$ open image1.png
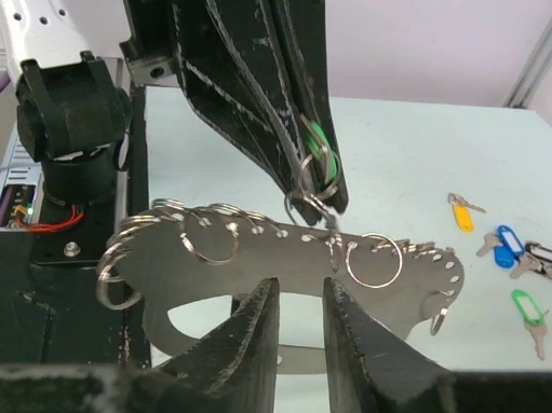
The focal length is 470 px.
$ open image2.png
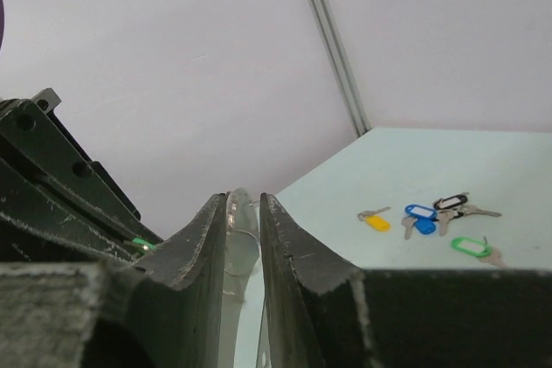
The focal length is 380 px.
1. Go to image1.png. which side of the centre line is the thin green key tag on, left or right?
Right
